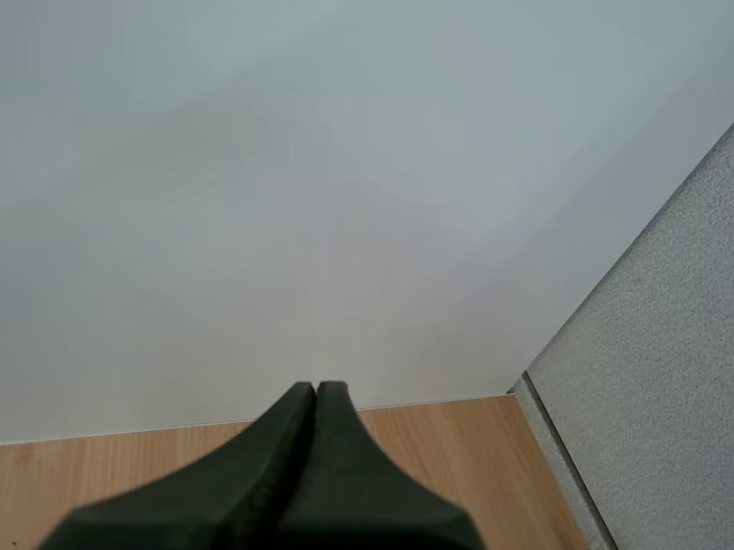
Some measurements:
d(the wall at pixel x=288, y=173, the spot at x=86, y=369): 10 inches
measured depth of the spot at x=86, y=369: 14 inches
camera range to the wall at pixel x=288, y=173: 10 inches
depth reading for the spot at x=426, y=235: 13 inches
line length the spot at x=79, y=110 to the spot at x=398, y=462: 17 inches
